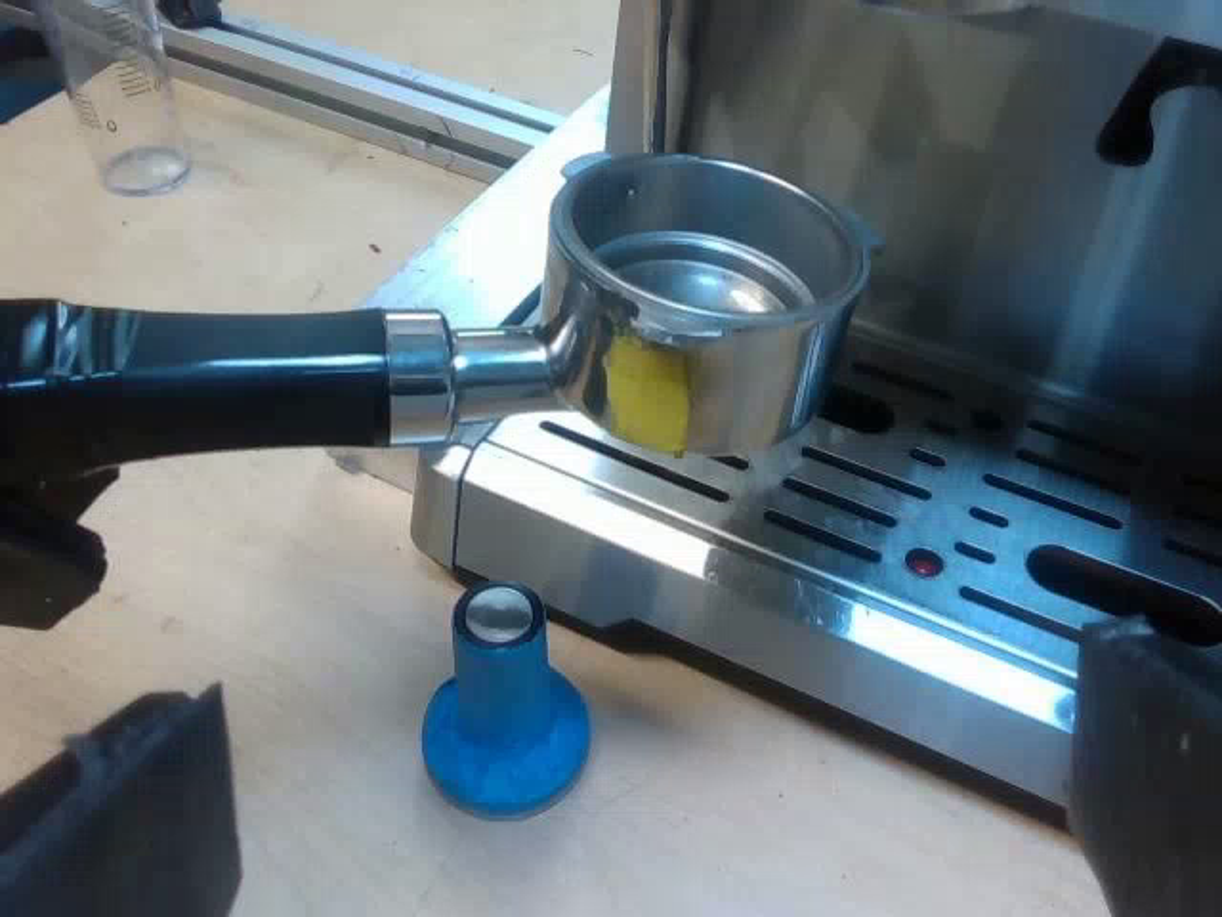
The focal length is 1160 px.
Operator: Of the holder and the worktop, which has the smaller depth?
A) the worktop
B) the holder
Robot: B
